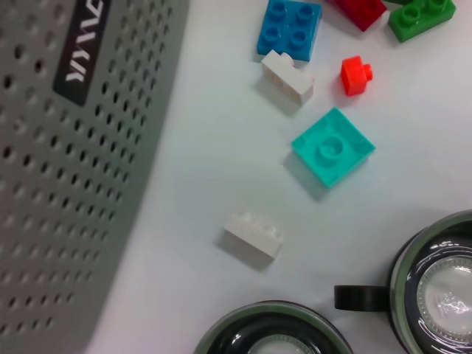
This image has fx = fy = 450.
<question>Pulling the blue block at column 332, row 147 to centre it in the picture: is the leading edge its left or right side?</question>
<answer>left</answer>
<question>If the photo were rotated 180 degrees, which side would the dark red block at column 363, row 12 end up on, left or right?</question>
<answer>left</answer>
<question>A caption banner slides in from one edge of the photo. From which edge, bottom or top, must it come to cover the blue block at column 332, row 147 before the dark red block at column 363, row 12?</question>
<answer>bottom</answer>
